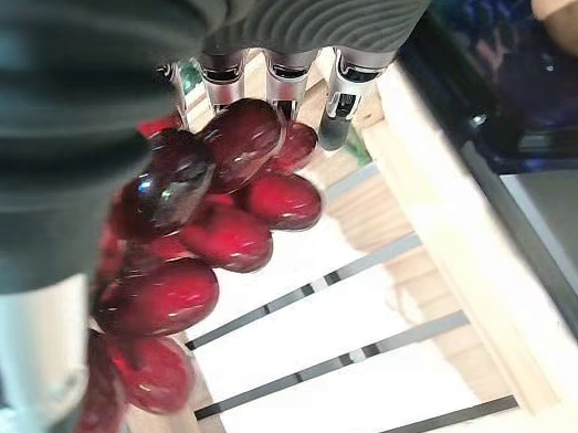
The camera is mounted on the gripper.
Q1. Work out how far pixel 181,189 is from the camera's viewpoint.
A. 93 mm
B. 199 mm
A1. A

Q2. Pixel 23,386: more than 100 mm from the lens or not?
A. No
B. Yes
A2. A

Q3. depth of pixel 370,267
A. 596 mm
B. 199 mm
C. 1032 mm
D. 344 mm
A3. D

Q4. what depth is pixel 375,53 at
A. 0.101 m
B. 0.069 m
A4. A

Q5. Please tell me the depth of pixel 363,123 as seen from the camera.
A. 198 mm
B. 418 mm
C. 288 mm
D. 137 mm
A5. C

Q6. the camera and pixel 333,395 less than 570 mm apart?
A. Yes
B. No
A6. A

